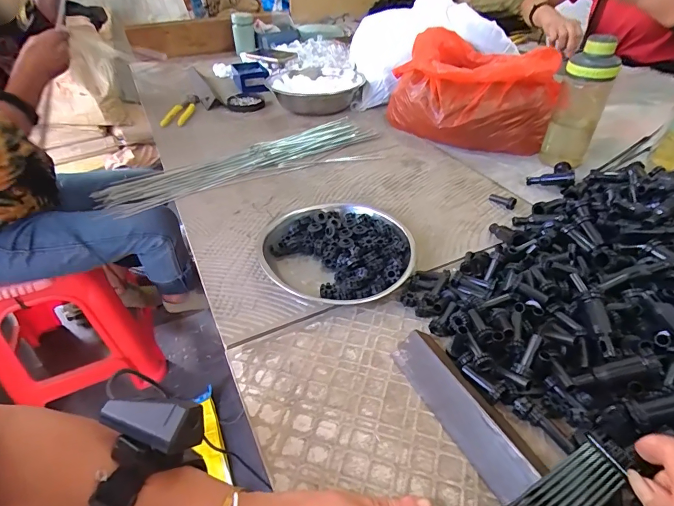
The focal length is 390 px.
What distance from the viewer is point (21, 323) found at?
132.3 centimetres

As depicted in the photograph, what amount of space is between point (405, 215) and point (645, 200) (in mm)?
298

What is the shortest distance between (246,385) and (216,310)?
0.11m

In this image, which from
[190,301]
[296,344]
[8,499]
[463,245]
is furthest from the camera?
[190,301]

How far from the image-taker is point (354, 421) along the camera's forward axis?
0.33 metres

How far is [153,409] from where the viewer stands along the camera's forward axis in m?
0.28

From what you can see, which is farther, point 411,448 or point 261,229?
point 261,229

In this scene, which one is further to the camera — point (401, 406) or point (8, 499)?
point (401, 406)

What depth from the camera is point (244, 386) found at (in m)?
0.36

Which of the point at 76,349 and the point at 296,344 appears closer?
the point at 296,344

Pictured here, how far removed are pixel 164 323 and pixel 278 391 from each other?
1.27 metres

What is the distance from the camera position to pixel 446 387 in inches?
13.31

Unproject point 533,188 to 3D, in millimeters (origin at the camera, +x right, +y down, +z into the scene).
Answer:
(318, -104, 635)

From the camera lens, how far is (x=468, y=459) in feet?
1.01

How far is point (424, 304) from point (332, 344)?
0.11 m

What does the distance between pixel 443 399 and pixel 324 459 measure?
0.362ft

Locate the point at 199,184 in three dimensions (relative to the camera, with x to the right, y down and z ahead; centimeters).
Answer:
(-22.9, -11.3, 65.1)

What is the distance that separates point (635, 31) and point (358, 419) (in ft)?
5.31

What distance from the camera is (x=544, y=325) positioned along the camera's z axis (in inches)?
14.95

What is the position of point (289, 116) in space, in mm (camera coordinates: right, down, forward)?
(-109, -315, 908)

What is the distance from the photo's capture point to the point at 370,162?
0.71m

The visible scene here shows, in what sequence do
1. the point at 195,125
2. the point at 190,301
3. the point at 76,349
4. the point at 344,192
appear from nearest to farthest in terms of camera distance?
the point at 344,192, the point at 195,125, the point at 190,301, the point at 76,349

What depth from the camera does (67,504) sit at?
25.3 cm
